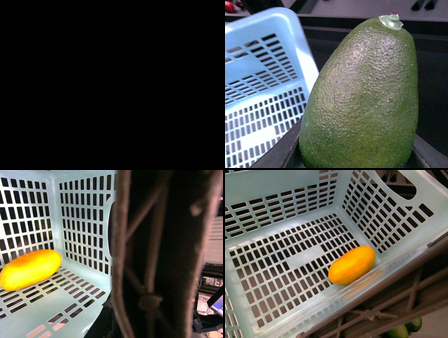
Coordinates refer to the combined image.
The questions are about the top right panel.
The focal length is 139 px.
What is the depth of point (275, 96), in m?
0.35
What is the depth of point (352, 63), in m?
0.06
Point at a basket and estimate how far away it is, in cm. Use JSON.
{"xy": [266, 52], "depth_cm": 26.3}
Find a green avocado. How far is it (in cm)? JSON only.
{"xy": [362, 101], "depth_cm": 5.7}
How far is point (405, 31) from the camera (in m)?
0.07
